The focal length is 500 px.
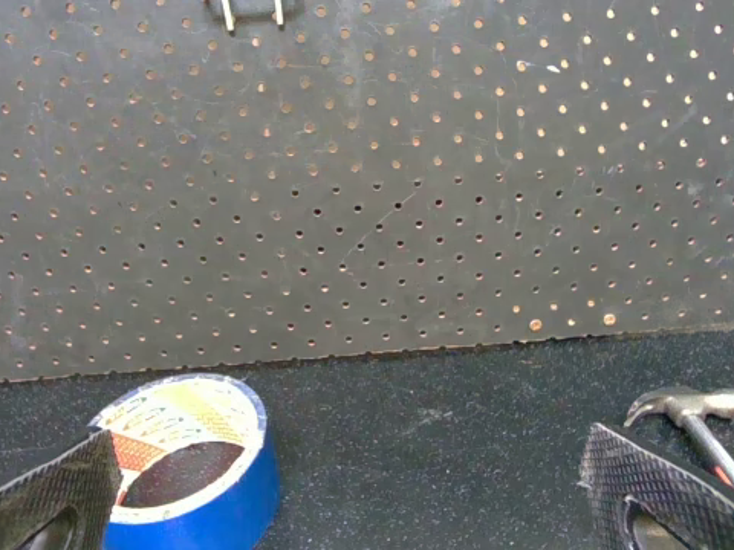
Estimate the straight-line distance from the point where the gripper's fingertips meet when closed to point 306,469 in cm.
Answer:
19.3

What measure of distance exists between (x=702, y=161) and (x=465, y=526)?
10.27 inches

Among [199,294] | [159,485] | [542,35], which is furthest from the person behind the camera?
[199,294]

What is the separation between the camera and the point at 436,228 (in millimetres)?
324

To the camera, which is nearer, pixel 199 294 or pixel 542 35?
pixel 542 35

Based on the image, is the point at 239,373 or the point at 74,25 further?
the point at 239,373

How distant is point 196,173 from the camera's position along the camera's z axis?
1.011ft

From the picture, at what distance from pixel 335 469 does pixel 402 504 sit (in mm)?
42

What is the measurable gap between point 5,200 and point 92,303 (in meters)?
0.083

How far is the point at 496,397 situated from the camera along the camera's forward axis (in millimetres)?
312

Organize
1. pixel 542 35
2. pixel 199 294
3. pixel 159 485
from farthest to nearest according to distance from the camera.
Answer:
pixel 199 294 → pixel 542 35 → pixel 159 485

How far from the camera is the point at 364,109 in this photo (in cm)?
29.9

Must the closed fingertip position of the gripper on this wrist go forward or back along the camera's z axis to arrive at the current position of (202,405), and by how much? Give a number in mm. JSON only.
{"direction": "forward", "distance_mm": 169}

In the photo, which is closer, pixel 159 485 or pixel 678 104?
pixel 159 485

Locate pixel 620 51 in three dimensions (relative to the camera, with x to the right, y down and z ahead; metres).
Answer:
(0.146, -0.129, 0.293)

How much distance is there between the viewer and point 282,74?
0.291 meters

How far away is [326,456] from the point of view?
28.0 cm

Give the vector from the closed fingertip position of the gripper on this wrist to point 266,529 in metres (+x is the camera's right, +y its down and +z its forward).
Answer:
(-0.046, 0.094, 0.144)

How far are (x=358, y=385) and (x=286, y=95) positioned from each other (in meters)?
0.186

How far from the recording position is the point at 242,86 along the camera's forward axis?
0.960ft

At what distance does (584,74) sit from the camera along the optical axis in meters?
0.296

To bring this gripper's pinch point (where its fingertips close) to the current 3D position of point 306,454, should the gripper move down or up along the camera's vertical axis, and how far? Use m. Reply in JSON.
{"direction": "down", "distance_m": 0.070}

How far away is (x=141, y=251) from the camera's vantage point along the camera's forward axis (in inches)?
12.72

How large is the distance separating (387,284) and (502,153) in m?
0.110

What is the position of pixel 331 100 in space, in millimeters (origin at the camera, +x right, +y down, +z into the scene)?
(-21, -104, 296)

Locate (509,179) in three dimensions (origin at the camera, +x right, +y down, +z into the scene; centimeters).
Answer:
(8.9, -5.9, 31.5)

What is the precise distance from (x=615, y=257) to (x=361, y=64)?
205 millimetres
